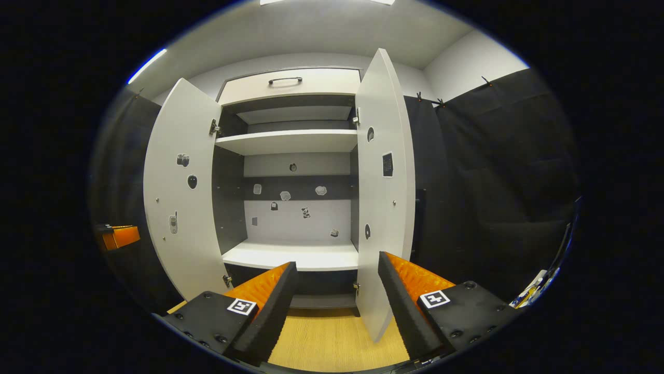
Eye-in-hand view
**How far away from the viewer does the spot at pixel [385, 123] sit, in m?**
about 0.275 m

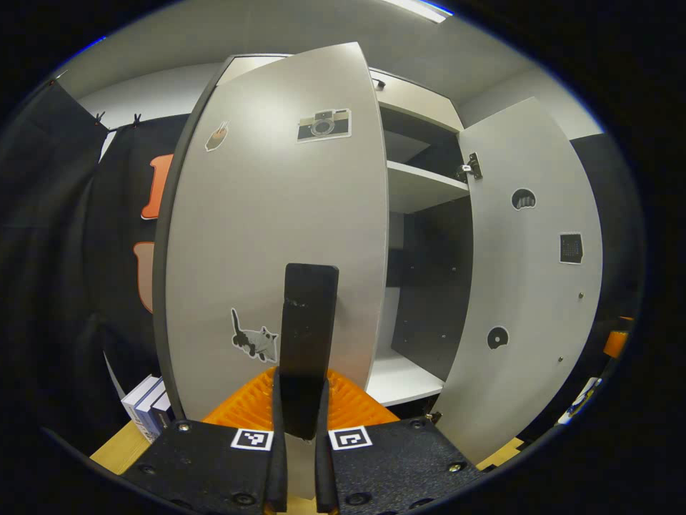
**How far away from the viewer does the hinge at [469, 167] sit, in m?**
about 0.369 m

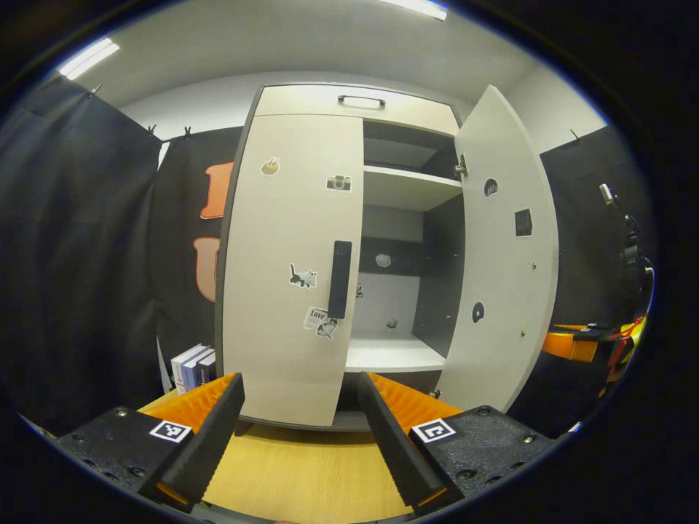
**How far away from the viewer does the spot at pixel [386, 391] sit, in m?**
about 0.117 m

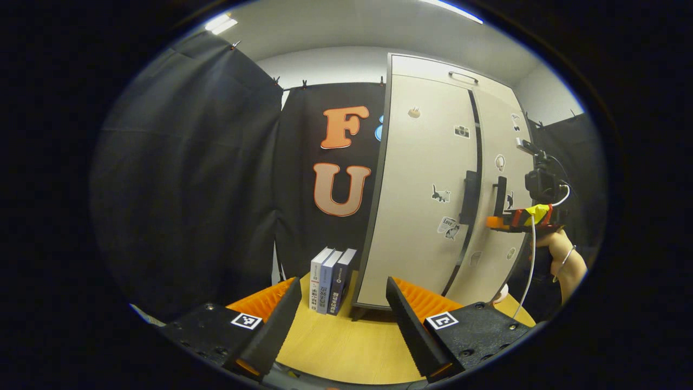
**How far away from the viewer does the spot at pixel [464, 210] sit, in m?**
about 0.346 m

